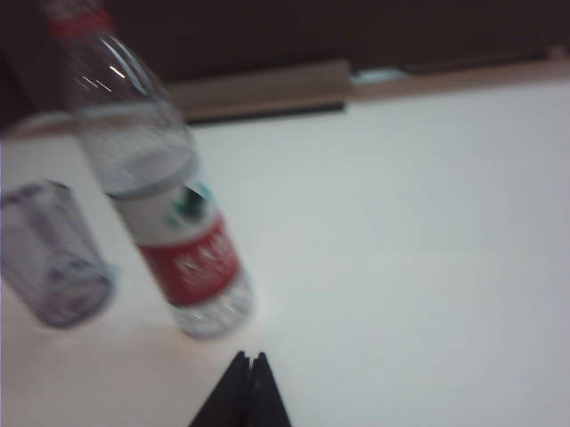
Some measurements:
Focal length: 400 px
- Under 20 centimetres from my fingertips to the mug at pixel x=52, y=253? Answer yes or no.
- No.
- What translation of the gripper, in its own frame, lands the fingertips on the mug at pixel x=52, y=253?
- Left 18.9 centimetres; down 12.0 centimetres; forward 20.0 centimetres.
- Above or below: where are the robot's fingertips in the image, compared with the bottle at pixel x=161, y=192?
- Below.
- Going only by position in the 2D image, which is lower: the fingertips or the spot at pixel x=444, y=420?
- The spot at pixel x=444, y=420.
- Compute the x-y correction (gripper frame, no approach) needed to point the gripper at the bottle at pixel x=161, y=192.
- Left 7.1 centimetres; down 3.5 centimetres.
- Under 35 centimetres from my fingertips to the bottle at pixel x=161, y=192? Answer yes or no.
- Yes.
